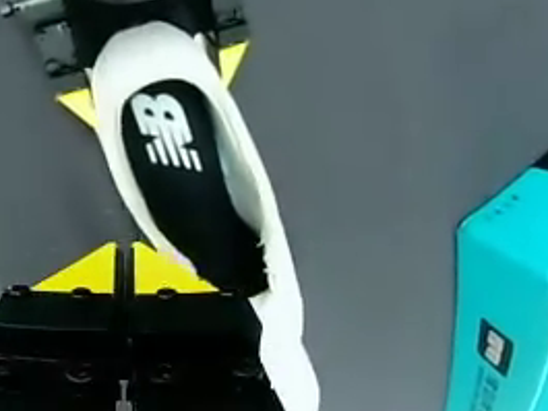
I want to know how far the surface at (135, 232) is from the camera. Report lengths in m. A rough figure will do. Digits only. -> 0.32
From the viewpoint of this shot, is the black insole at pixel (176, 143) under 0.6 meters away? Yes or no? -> Yes.
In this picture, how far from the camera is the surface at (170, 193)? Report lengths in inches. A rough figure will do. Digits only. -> 10
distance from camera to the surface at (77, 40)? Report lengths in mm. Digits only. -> 207
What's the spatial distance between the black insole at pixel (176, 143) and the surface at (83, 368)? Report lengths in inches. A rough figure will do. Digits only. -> 8
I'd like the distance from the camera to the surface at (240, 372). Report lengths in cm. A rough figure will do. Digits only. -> 8
